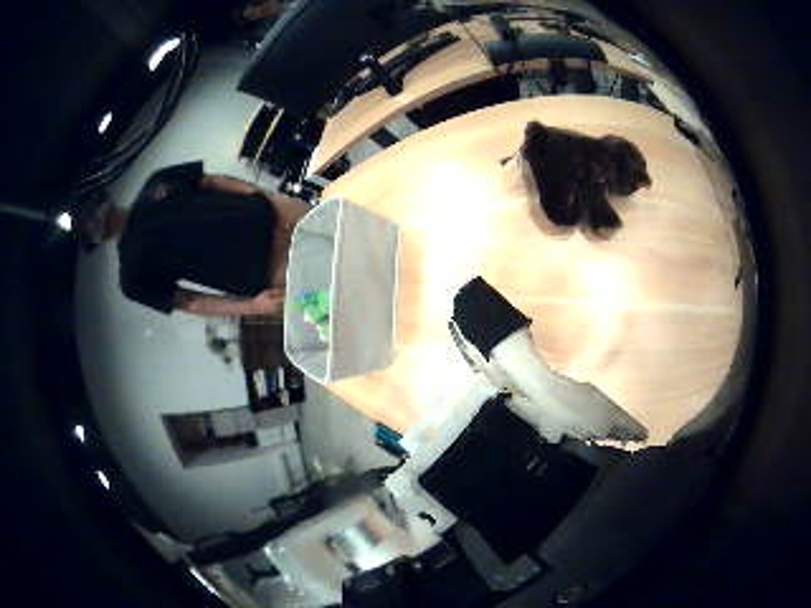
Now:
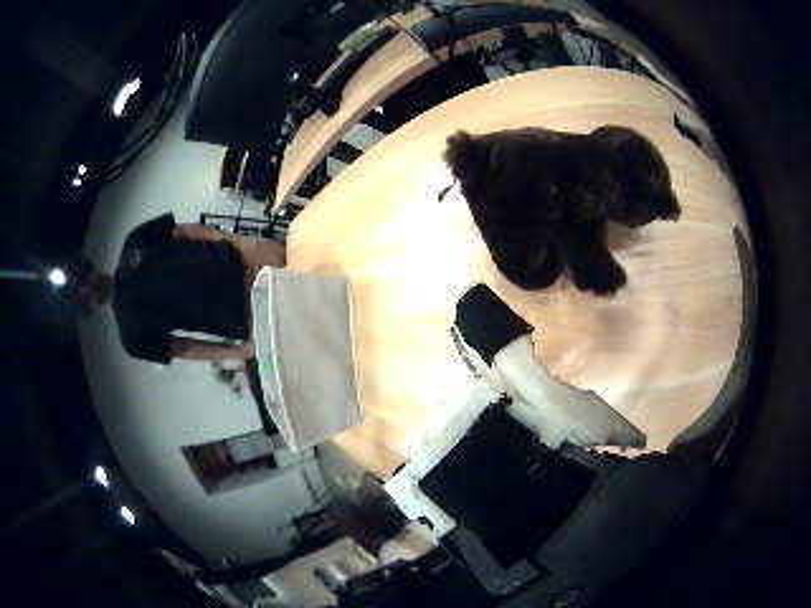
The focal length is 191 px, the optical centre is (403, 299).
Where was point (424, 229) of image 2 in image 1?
[480, 188]
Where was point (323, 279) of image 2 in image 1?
[381, 220]
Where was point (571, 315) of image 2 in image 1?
[589, 250]
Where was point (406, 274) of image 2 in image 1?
[462, 221]
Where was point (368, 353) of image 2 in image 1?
[412, 292]
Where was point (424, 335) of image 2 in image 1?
[475, 268]
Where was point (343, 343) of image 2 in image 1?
[389, 280]
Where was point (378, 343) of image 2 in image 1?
[426, 280]
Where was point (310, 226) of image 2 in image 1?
[354, 187]
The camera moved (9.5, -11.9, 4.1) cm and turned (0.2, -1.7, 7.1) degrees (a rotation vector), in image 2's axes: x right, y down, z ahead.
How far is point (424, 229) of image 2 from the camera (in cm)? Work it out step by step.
Same point in image 1: (480, 188)
Lens distortion: too large to triangulate
Depth ≈ 26.3 cm
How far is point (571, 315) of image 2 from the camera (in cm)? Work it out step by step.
Same point in image 1: (589, 250)
Lens distortion: too large to triangulate
Depth ≈ 15.2 cm
